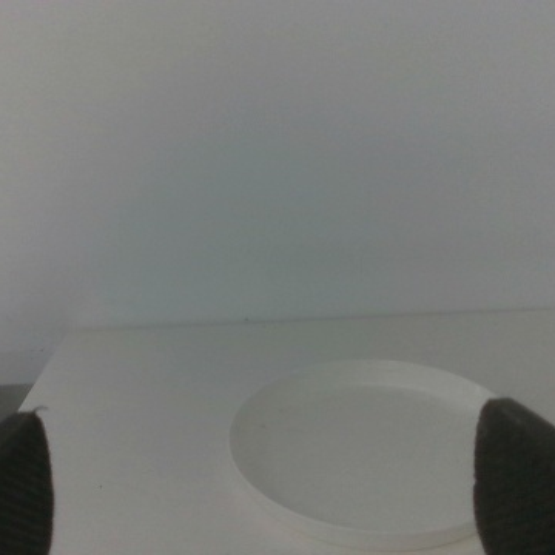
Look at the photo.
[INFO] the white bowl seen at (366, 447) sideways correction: Right by 7.7 centimeters.
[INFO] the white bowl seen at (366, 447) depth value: 45.5 centimeters.
